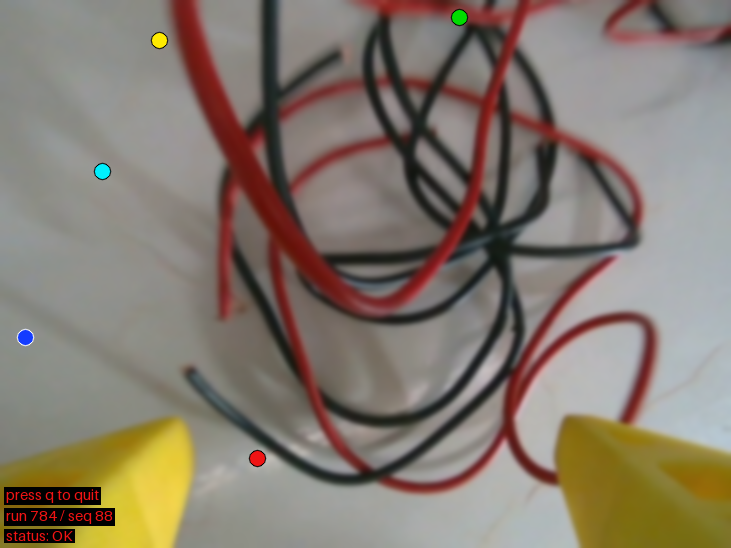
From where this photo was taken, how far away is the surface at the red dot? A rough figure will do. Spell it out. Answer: Thirteen centimetres
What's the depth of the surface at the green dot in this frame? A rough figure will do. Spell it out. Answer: Fourteen centimetres
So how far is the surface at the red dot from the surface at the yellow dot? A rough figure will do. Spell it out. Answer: Twelve centimetres
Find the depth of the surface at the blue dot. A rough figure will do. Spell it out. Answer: Twelve centimetres
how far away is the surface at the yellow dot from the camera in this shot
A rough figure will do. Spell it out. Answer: Twelve centimetres
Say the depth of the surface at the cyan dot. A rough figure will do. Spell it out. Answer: Twelve centimetres
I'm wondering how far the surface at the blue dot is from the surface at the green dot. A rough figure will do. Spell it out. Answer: Sixteen centimetres
